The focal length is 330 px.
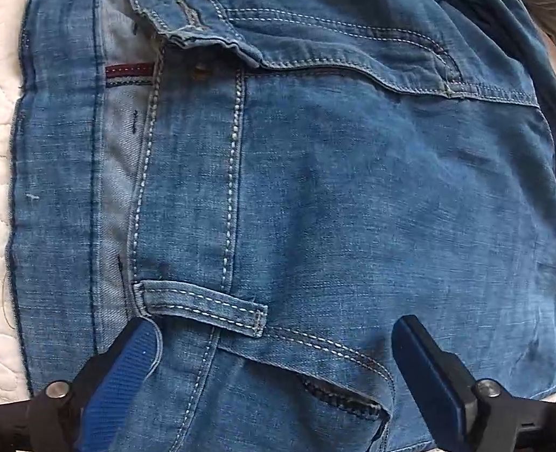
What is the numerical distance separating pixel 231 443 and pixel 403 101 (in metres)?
0.17

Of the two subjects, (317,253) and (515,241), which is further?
(515,241)

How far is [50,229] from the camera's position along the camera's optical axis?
0.313 ft

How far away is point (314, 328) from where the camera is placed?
112 mm

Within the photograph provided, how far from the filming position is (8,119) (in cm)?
10.1

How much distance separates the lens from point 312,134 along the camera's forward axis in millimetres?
124

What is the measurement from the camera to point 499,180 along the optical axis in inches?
6.66

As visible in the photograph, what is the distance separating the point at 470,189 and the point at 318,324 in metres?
0.12

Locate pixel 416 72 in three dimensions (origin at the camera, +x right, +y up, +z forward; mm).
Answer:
(73, 81, 151)

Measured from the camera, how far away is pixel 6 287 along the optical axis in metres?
0.10

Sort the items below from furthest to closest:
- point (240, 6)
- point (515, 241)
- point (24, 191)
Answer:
1. point (515, 241)
2. point (240, 6)
3. point (24, 191)

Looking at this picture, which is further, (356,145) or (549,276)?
(549,276)

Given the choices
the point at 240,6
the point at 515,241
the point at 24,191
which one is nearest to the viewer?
the point at 24,191

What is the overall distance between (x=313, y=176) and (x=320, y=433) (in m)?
0.10

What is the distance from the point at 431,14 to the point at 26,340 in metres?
0.25

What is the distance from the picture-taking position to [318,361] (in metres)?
0.11

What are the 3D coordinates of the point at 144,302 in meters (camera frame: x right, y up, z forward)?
(-0.045, -0.025, 0.102)

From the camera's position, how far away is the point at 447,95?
152mm

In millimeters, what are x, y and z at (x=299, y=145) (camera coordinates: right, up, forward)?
(8, 30, 122)

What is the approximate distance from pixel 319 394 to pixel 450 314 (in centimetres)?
8.5

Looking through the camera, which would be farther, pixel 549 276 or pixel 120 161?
pixel 549 276

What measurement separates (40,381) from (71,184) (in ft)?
0.25

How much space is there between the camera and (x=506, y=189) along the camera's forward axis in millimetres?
171
